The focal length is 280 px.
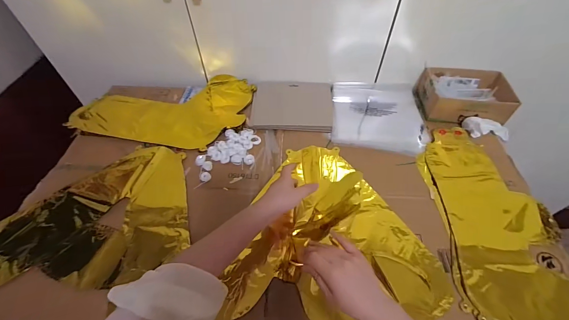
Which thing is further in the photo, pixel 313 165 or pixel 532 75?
pixel 532 75

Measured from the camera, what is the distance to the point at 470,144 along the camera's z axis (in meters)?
0.616

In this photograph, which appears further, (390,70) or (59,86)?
(59,86)

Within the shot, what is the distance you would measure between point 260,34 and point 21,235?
61.6 cm

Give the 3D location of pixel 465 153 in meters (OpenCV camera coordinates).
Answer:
(0.392, -0.013, 0.597)

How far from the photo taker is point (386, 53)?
0.678 meters

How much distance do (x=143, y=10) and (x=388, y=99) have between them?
645 millimetres

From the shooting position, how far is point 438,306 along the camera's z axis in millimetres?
432

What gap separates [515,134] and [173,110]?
138.0 centimetres

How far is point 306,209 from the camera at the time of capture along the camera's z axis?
1.736 ft

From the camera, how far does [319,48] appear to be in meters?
0.670

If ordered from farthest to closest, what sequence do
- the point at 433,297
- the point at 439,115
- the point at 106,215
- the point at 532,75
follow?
the point at 532,75 > the point at 439,115 > the point at 106,215 > the point at 433,297

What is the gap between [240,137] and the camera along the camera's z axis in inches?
24.66

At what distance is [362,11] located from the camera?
611 millimetres

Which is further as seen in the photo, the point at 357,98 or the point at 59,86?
the point at 59,86

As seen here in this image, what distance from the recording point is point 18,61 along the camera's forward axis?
0.908 m

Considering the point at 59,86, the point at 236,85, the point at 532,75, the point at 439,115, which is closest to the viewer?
the point at 439,115

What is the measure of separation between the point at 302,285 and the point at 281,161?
0.833 feet

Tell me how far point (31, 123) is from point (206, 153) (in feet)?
1.939

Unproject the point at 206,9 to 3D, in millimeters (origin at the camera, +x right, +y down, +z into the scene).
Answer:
(-170, -330, 604)

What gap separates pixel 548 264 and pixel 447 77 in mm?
449

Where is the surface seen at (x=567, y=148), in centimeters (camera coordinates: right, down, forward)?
(109.8, -4.7, 107.3)

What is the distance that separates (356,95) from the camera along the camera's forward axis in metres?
0.759
